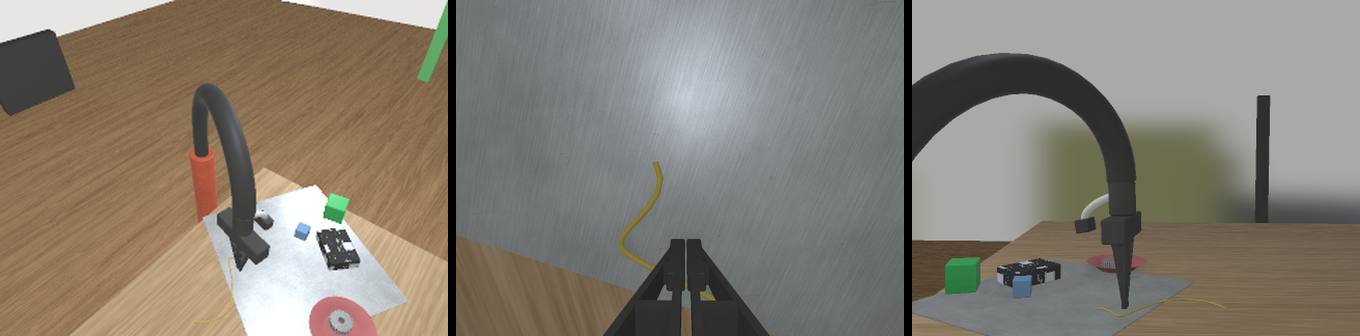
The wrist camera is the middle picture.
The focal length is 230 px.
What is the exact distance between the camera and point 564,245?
14.1 centimetres

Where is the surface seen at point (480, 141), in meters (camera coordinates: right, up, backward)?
(-0.113, 0.015, -0.131)

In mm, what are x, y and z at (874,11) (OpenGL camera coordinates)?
(93, 75, -111)

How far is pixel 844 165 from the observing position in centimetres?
12.5

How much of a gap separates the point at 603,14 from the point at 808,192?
14.3 centimetres

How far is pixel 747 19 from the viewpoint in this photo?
0.114 meters

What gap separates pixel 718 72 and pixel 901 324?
0.187 meters

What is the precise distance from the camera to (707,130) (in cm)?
12.5

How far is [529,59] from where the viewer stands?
0.399 ft

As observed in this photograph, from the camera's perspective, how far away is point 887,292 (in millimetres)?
138

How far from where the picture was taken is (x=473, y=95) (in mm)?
126

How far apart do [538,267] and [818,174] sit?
178 millimetres

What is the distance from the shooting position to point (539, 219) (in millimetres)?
139

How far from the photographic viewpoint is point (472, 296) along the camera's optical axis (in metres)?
0.154

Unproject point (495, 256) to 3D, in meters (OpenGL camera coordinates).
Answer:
(-0.118, -0.056, -0.147)
